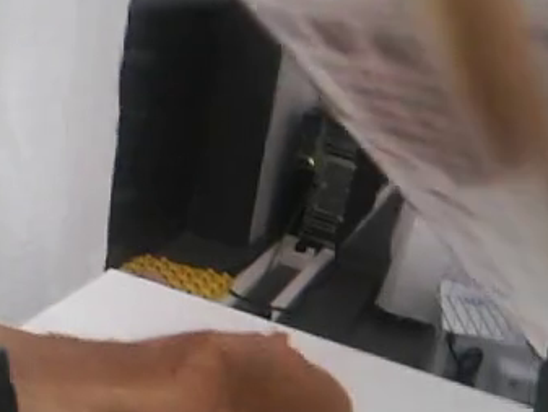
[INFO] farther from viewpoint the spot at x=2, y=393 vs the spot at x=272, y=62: the spot at x=272, y=62
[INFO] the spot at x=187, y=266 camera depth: 2.36 meters
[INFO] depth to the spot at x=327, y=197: 2.59 meters
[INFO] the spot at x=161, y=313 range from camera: 0.72 meters
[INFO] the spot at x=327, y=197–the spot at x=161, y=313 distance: 1.90 meters
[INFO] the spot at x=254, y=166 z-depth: 2.42 meters
